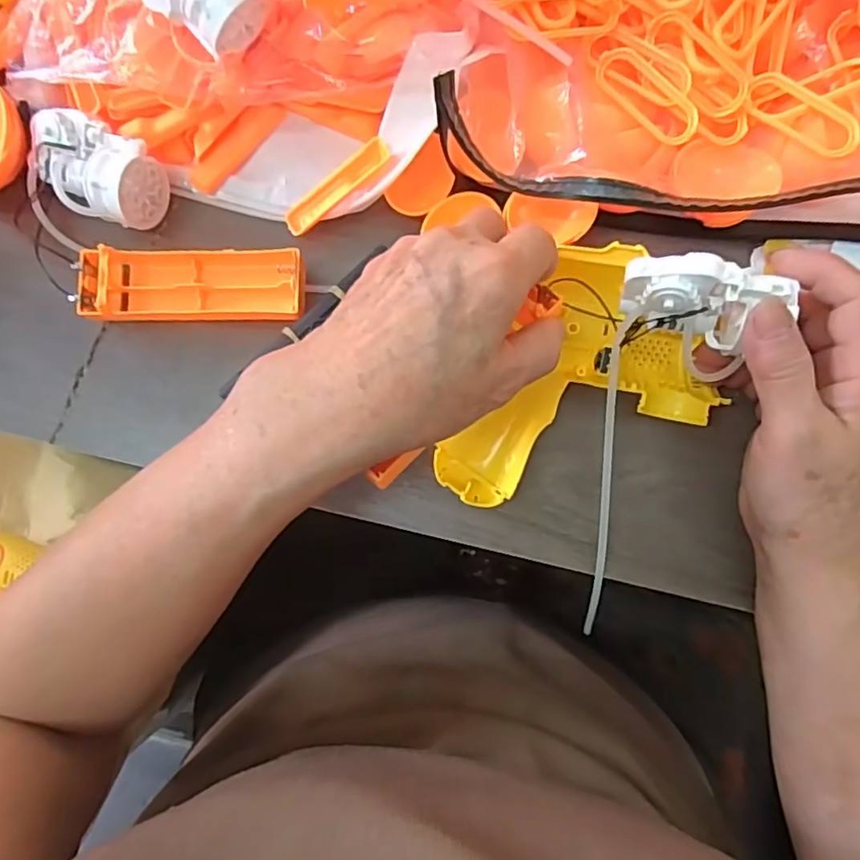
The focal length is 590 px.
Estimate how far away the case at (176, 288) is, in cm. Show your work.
Endpoints: (77, 282), (305, 286)
Actual size: about 11.5 cm
Size in pixels = sqrt((305 - 77)^2 + (286 - 282)^2) = 228 px
Depth = focal length * actual size / size in pixels = 590 * 11.5 / 228 = 29.8 cm
